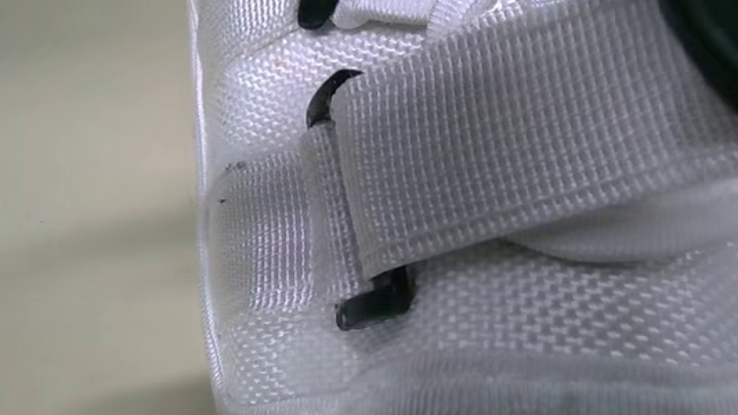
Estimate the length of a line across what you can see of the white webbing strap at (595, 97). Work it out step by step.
Real size ≈ 2.5 cm
Edge pixels: (570, 1), (623, 200)
Apparent size = √((623 − 570)² + (200 − 1)²) = 206 px
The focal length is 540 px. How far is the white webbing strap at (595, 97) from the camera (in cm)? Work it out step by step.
Depth = focal length × real size ÷ apparent size = 540 × 2.5 ÷ 206 = 6.6 cm
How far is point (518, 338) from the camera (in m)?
0.07
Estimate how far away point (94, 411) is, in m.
0.08
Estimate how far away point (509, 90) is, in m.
0.07
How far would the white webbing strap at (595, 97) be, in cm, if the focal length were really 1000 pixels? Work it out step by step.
Depth = focal length × real size ÷ apparent size = 1000 × 2.5 ÷ 206 = 12.1 cm
